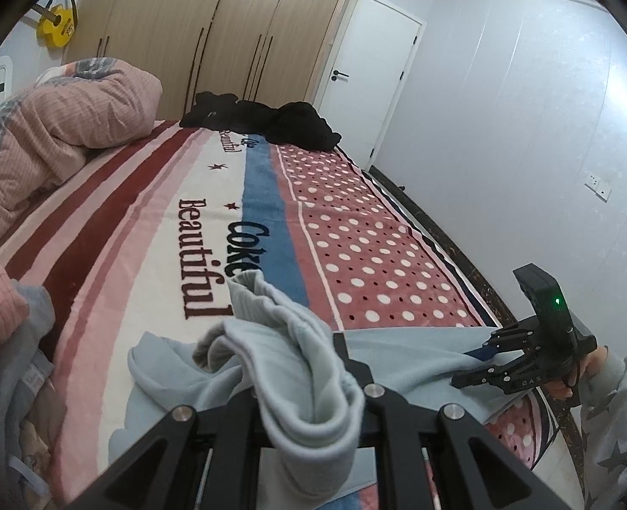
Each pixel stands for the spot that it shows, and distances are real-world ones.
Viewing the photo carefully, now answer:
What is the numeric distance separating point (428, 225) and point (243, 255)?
77.91 inches

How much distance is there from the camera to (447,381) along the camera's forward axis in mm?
247

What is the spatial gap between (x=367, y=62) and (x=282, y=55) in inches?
42.86

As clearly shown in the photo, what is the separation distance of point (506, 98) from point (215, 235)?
6.595 feet

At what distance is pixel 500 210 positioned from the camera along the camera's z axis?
1.383m

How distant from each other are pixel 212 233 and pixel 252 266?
9.8cm

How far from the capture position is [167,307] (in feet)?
0.837

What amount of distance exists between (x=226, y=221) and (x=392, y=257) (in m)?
0.294

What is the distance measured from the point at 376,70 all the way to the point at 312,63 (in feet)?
3.241

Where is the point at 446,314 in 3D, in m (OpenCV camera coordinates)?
(0.205, 0.090, 0.358)

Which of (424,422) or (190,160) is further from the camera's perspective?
(190,160)

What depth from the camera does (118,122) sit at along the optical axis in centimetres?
53.6

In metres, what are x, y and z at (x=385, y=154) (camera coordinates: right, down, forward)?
(0.781, -1.113, 2.659)

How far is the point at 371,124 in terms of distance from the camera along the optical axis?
2565mm

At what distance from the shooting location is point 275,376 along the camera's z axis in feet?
0.249

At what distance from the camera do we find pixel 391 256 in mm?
451

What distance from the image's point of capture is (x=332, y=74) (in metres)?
2.116

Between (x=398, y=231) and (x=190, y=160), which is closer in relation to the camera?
(x=398, y=231)

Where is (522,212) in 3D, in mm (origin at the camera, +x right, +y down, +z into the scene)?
(1283, -291, 1218)

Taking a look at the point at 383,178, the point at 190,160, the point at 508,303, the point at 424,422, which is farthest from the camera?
the point at 383,178

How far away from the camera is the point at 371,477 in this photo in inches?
6.16

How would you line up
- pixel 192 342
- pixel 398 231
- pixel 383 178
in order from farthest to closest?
1. pixel 383 178
2. pixel 398 231
3. pixel 192 342

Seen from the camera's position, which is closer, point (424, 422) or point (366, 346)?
point (424, 422)
